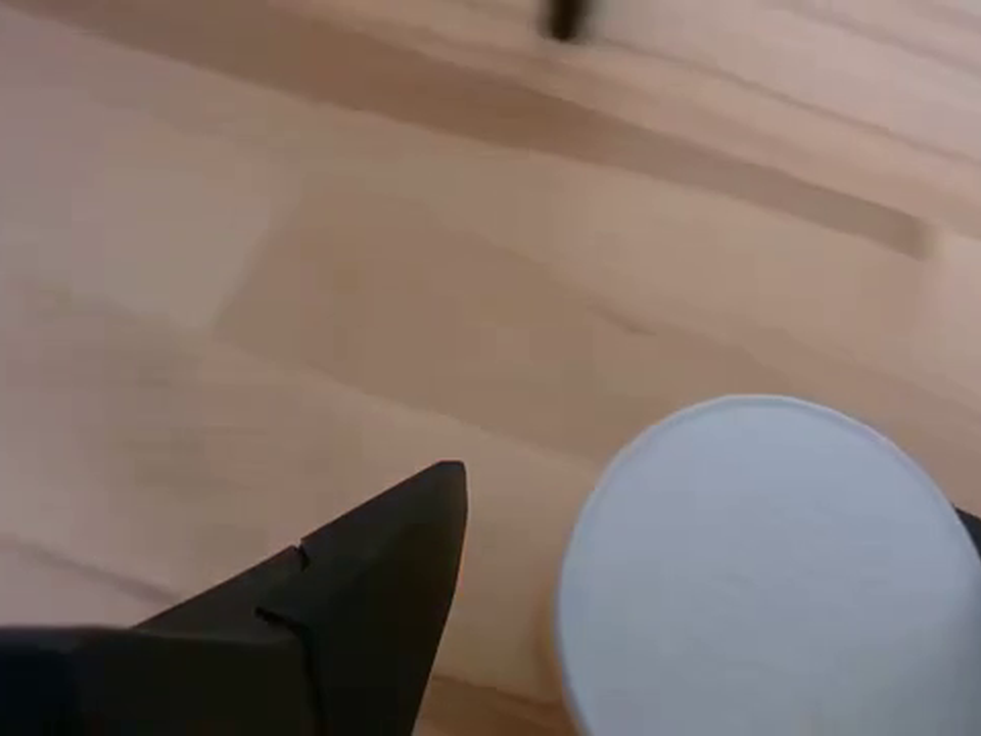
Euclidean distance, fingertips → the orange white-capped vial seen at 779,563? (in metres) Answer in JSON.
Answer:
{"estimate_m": 0.041}
